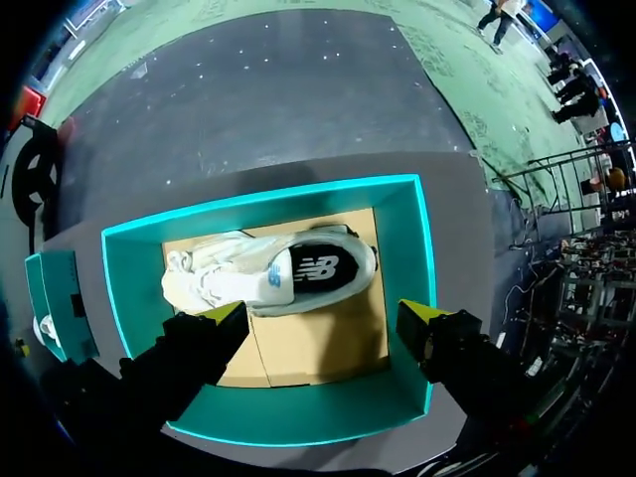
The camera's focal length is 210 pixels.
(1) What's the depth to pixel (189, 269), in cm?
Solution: roughly 21.6 cm
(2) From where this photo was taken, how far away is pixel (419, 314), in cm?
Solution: roughly 8.7 cm
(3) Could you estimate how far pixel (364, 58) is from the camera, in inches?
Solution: roughly 47.6 in
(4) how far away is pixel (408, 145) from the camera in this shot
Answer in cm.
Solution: roughly 118.1 cm
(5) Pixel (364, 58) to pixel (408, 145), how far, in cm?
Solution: roughly 82.1 cm
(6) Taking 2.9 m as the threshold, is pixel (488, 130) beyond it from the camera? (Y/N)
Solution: N
